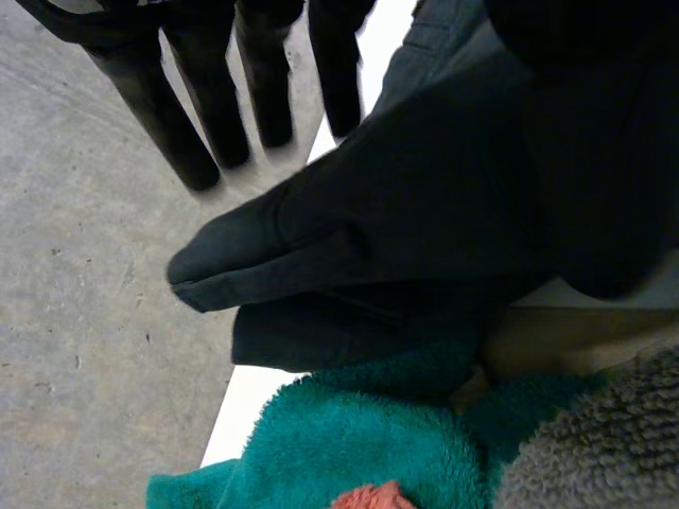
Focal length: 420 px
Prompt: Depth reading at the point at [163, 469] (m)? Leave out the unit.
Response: 0.422

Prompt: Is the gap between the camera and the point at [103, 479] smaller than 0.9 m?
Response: Yes.

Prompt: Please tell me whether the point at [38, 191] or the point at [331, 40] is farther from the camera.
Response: point at [38, 191]

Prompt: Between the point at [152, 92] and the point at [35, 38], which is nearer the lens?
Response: point at [152, 92]

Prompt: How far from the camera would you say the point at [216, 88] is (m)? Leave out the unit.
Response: 0.124

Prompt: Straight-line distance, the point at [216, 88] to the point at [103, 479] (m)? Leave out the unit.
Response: 0.423

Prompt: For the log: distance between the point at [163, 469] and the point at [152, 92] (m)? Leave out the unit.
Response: 0.427

